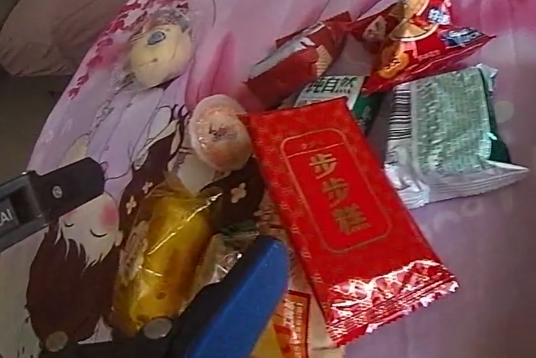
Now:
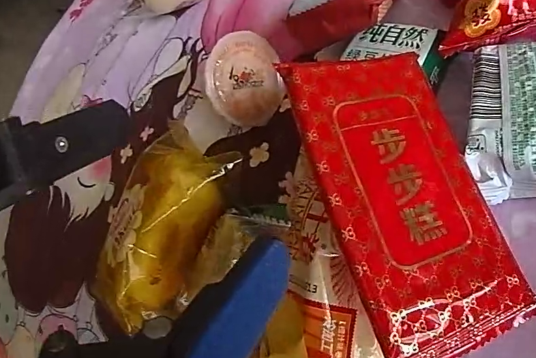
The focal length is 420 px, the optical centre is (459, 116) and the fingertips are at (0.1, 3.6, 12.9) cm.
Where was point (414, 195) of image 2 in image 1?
[343, 200]
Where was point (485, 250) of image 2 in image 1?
[403, 238]
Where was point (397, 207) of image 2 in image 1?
[330, 208]
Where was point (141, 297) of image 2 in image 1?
[149, 310]
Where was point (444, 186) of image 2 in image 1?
[367, 192]
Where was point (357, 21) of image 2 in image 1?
[302, 77]
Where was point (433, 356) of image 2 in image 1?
[364, 320]
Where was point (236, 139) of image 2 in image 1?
[220, 182]
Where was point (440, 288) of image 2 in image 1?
[366, 267]
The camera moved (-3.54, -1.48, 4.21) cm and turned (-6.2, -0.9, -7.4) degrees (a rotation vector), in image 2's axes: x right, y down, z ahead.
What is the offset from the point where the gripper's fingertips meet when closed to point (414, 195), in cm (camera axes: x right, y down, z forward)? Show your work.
Same point in image 1: (343, 200)
Lens distortion: too large to triangulate
Depth ≈ 13.3 cm
Right of the camera = (x - centre x) × depth / focal length = (414 - 459) × 13.3 / 420 = -1.4 cm
Down from the camera = (y - centre y) × depth / focal length = (195 - 116) × 13.3 / 420 = 2.5 cm
Offset = (right, down, depth) - fingertips = (-1.4, 2.5, 13.3) - (0.1, 3.6, 12.9) = (-1.5, -1.1, 0.4) cm
Between the fingers? maybe
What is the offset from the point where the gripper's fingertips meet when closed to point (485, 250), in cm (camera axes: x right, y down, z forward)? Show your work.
Same point in image 1: (403, 238)
Lens distortion: small
Corrected for the turn = (403, 238) rotated by (6.2, 0.9, 7.4) degrees = (399, 182)
Disparity in x = 399 - 485 = -86 px
Pixels from centre = 399 - 459 = -60 px
Depth = (focal length × move right - pixels from centre × move ahead) / disparity = (420 × (-3.54) - (-60) × 4.21) / (-86) = (-1486.8 - (-252.6)) / (-86) = -1234.2 / (-86) = 14.4 cm
Right of the camera ≈ 0.9 cm
Down from the camera ≈ 4.8 cm
Offset = (right, down, depth) - fingertips = (0.9, 4.8, 14.4) - (0.1, 3.6, 12.9) = (0.8, 1.2, 1.5) cm
Between the fingers? maybe
